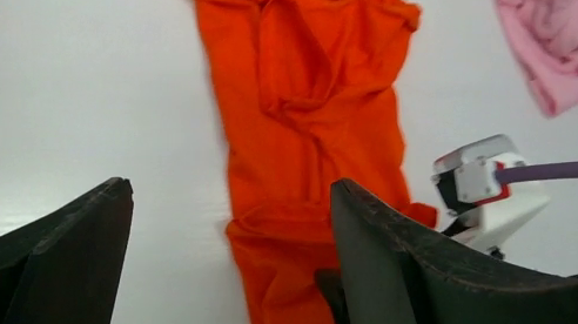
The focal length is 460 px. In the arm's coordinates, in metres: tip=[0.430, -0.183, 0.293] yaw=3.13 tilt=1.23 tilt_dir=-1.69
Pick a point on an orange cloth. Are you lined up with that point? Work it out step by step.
Orange cloth: at (308, 58)
Spot straight below the gripper: (151, 250)
Offset right in the image: about 0.141 m
Offset up in the image: about 0.190 m
Image right, in the arm's axes = (cos(yaw), sin(yaw)) = (cos(3.13), sin(3.13)) = (-1.000, 0.012)
Image up, in the arm's axes = (-sin(yaw), cos(yaw)) = (-0.012, -1.000)
Move = offset right * image right + offset up * image up = 0.141 * (-1.000, 0.012) + 0.190 * (-0.012, -1.000) = (-0.143, -0.188) m
Target = tip + move = (0.430, -0.183) + (-0.143, -0.188) = (0.287, -0.371) m
Length of the move = sqrt((-0.143)^2 + (-0.188)^2) = 0.236 m
Lined up (within 0.02 m)? 0.236 >= 0.02, so no
